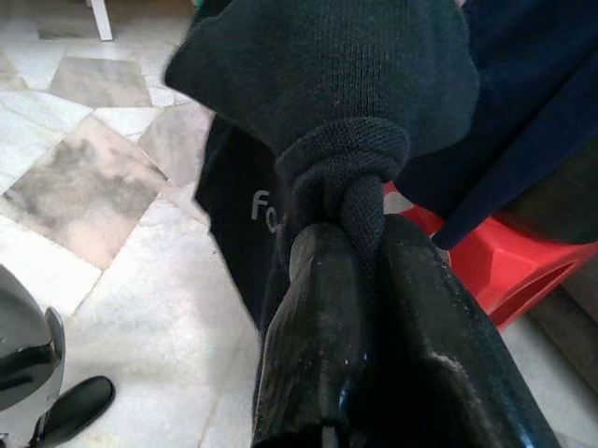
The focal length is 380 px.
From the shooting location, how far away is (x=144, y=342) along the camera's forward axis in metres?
0.689

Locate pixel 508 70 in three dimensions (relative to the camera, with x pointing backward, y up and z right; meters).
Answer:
(-0.320, 0.128, 0.178)

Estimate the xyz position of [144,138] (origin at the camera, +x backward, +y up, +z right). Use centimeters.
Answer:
(-98.9, 21.7, -40.2)

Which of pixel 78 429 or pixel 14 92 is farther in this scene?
pixel 14 92

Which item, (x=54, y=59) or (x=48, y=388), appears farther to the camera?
(x=54, y=59)

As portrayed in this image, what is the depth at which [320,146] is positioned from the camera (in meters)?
0.087

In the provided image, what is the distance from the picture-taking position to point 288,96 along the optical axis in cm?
10.0

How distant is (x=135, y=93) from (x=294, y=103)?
114.2 centimetres

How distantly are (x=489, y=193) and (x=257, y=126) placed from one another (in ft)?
1.058

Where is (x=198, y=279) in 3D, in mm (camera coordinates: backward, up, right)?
(-780, -119, -205)

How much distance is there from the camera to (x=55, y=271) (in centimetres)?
74.1

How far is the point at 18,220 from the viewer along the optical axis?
31.12 inches

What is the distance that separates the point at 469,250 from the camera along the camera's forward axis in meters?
0.459

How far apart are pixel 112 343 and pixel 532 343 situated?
86.6cm

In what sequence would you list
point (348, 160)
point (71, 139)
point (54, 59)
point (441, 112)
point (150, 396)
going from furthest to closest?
point (54, 59) → point (71, 139) → point (150, 396) → point (441, 112) → point (348, 160)

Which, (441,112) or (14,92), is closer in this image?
(441,112)

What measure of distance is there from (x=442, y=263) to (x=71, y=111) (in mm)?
1163

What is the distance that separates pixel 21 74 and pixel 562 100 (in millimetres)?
1269

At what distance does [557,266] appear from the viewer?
1.517ft

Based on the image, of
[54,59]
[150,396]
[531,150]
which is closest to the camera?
[531,150]

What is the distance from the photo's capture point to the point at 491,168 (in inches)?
14.26

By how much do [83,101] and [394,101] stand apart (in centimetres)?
115.8

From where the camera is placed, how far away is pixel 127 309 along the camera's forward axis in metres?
0.719
